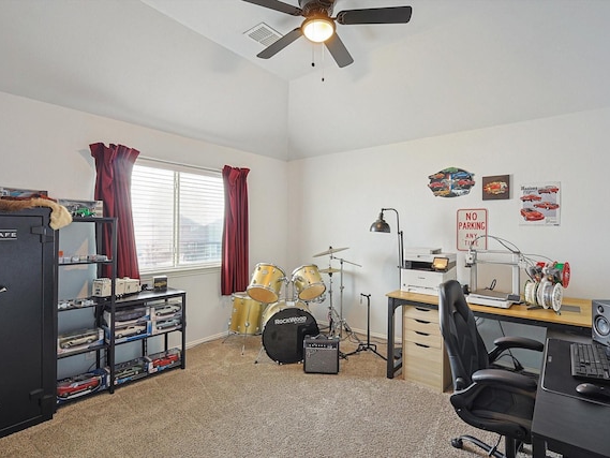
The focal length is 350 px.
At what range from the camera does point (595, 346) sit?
174cm

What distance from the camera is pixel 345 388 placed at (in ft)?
9.54

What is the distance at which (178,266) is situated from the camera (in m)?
3.95

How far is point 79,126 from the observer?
312 centimetres

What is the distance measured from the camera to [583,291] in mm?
2904

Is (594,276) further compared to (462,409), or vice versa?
(594,276)

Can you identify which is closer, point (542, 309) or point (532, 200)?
point (542, 309)

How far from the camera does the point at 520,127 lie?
3.20 m

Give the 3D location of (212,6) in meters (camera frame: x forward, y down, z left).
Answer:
(2.58, -1.64, 0.68)

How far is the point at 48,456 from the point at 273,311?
1.93 m

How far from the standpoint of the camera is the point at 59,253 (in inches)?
110

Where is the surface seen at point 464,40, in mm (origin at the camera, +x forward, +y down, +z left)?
(2730, -1523, -1293)

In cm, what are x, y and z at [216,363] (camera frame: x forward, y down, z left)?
(349, 134, 88)

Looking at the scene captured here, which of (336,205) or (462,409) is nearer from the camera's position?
(462,409)

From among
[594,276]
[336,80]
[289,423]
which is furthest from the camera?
[336,80]

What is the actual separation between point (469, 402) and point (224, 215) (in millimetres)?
3344

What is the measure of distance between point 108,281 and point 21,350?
720mm

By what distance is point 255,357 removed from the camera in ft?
11.9

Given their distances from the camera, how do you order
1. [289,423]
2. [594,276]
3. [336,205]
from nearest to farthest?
1. [289,423]
2. [594,276]
3. [336,205]

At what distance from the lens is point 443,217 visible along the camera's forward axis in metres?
3.68

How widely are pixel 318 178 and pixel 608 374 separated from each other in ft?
12.5

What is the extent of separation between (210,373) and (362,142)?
3.06 m

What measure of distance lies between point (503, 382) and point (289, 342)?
221 cm
